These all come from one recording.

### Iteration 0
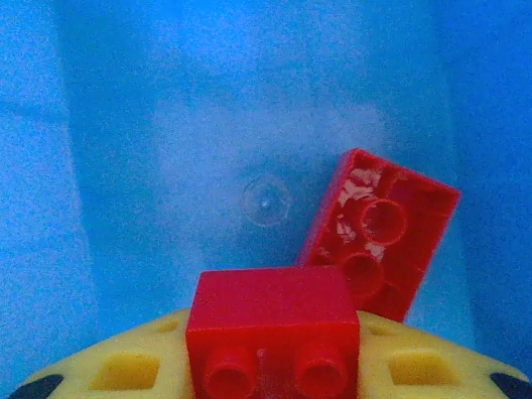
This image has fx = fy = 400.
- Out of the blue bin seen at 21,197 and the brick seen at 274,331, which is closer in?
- The brick

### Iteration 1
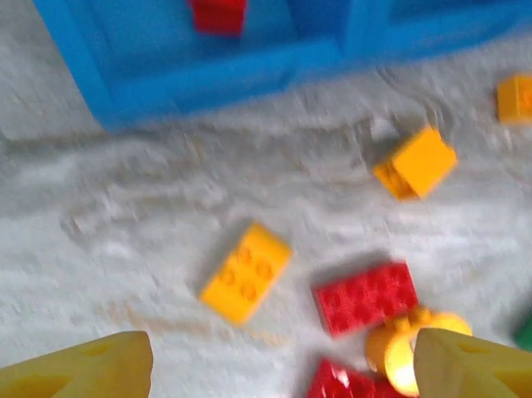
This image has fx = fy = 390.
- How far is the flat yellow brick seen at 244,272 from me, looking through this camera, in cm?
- 23.7 cm
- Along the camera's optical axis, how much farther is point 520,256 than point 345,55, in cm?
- 6.6 cm
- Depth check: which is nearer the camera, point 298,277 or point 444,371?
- Point 444,371

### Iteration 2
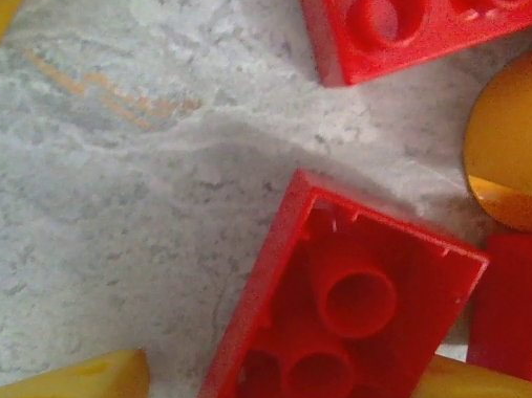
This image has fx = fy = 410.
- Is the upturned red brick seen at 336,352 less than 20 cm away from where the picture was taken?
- Yes
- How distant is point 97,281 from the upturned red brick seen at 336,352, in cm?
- 5.2 cm
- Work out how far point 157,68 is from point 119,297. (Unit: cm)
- 4.9 cm
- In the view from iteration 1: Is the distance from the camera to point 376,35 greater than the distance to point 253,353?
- No

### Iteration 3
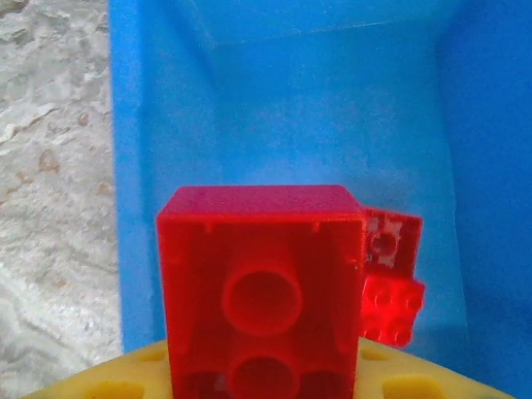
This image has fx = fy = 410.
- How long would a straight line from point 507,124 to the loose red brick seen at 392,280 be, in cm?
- 8.0 cm
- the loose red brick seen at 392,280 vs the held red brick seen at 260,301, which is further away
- The loose red brick
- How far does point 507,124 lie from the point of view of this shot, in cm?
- 16.8 cm
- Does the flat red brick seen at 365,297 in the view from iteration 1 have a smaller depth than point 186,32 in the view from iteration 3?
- No
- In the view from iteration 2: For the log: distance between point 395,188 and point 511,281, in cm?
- 2.9 cm
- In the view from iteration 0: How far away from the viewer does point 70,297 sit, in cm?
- 12.5 cm
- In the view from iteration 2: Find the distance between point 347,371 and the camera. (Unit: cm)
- 7.0 cm
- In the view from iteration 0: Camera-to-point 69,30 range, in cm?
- 13.0 cm
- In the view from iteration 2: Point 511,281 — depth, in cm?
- 8.1 cm
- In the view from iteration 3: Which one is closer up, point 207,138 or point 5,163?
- Point 207,138
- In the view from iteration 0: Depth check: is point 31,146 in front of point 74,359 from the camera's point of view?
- No
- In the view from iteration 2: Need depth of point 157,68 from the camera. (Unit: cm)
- 7.7 cm
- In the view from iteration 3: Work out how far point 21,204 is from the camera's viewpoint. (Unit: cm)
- 24.6 cm
